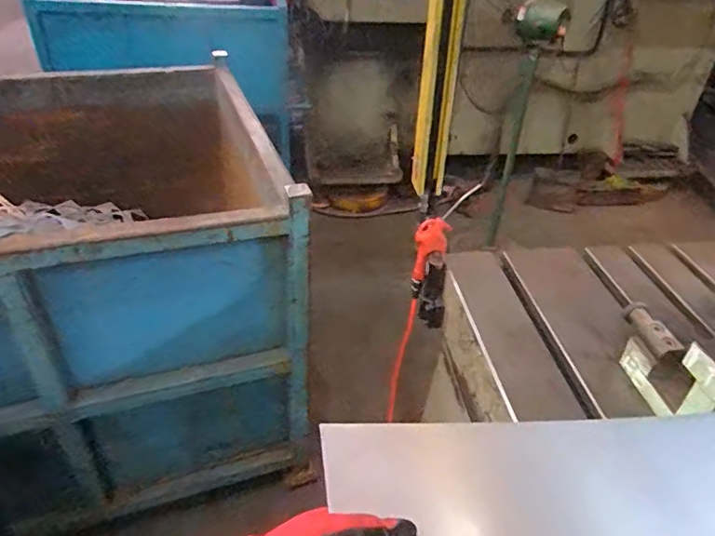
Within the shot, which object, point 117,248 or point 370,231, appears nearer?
point 117,248

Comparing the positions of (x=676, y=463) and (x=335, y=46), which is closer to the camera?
(x=676, y=463)

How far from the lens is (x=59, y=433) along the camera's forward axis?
115.2 cm

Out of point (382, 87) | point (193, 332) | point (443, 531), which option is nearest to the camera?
point (443, 531)

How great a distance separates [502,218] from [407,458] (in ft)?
6.321

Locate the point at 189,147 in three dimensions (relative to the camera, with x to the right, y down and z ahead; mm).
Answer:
(-560, -402, 1752)

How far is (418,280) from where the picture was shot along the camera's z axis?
3.454 feet

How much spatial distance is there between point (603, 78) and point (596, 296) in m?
2.030

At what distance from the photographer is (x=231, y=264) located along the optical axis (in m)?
1.084

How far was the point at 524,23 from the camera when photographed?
186.6 cm

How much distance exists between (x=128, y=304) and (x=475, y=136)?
1966 mm

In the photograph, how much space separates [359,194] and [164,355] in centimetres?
160.0

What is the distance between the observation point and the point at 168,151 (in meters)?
1.731

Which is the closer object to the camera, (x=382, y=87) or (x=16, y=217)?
(x=16, y=217)

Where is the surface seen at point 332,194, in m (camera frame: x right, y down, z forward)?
(-0.120, -0.361, 2.562)

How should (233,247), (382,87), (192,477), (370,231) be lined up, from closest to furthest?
(233,247), (192,477), (382,87), (370,231)

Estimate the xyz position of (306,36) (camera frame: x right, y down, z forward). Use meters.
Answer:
(-0.195, -0.889, 2.019)

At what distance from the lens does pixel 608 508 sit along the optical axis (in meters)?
0.416

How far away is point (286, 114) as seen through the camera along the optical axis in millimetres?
2249

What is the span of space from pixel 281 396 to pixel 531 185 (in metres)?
1.916

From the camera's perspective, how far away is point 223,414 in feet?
4.404

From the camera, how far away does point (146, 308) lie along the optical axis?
1.084 m

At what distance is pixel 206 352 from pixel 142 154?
2.687ft
